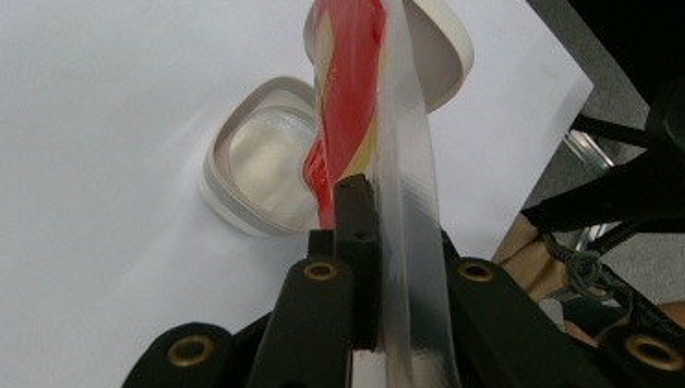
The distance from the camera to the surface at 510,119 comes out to 40.3 centimeters.
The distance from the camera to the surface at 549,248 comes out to 44.2 centimeters.
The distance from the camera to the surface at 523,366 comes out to 5.5 centimeters.
